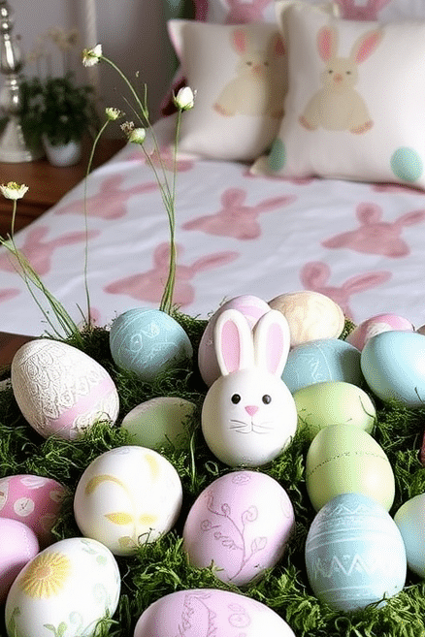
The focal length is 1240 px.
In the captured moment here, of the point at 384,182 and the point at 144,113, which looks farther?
the point at 384,182

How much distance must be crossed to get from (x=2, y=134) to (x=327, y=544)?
2.33 m

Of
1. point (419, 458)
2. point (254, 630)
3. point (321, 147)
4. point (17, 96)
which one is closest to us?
point (254, 630)

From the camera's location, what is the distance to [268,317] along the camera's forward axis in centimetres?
111

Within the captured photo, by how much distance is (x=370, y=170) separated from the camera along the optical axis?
97.2 inches

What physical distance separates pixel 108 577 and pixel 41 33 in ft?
8.40

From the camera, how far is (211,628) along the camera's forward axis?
2.90 feet

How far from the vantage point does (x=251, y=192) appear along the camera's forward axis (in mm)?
2490

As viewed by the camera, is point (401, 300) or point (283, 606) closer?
point (283, 606)

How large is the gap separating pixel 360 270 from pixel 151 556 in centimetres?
120

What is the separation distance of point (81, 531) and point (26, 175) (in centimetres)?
207

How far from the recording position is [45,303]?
2.08m

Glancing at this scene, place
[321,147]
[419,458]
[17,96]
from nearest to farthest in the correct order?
[419,458] → [321,147] → [17,96]

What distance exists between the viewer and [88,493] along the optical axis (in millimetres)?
988

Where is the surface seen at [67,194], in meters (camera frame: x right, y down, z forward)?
(-0.31, -0.27, 2.66)

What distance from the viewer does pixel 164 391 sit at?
1.18 meters

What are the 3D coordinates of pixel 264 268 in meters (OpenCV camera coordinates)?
(0.09, -0.09, 2.13)

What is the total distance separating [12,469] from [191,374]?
0.64 feet

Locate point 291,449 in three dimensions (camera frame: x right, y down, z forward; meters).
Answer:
(0.07, 0.11, 1.07)

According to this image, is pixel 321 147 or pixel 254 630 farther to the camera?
pixel 321 147

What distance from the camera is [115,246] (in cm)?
225

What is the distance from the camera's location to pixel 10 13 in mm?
3080

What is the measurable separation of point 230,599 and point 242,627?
0.03 meters
